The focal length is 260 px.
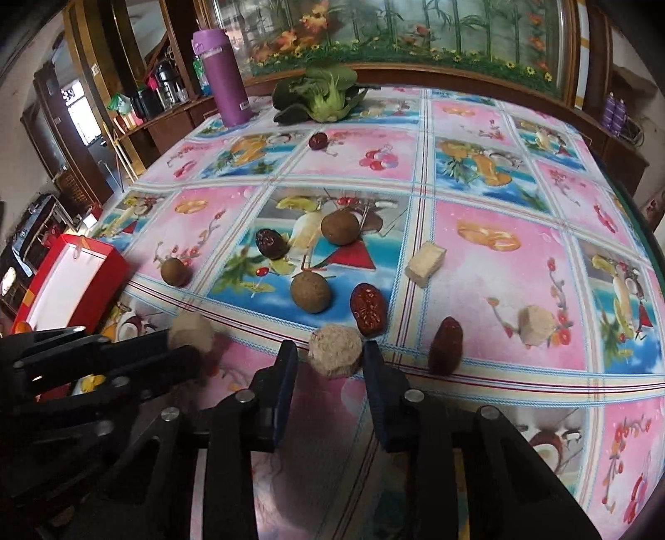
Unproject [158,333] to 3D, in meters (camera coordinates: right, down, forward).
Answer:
(-0.094, 0.029, 0.117)

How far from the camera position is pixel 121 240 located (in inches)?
9.40

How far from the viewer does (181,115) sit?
1017 millimetres

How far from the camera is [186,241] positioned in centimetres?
20.9

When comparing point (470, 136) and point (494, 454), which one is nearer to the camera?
point (494, 454)

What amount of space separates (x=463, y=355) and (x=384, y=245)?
0.289ft

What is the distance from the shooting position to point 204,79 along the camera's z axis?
3.078ft

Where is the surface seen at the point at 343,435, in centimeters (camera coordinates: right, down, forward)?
(0.6, 7.3, 10.5)

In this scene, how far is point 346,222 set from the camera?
0.160 meters

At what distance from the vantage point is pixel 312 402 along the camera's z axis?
0.384 ft

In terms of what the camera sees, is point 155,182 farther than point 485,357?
Yes

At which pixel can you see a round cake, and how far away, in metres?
(336,349), 0.114 metres

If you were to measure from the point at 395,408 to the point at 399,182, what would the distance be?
0.190 metres

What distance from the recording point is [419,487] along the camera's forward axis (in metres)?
0.042

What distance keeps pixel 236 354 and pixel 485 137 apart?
38.0 cm

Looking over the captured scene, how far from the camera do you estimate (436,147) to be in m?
0.244

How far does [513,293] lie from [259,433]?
15.9cm

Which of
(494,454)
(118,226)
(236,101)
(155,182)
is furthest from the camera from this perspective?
(236,101)
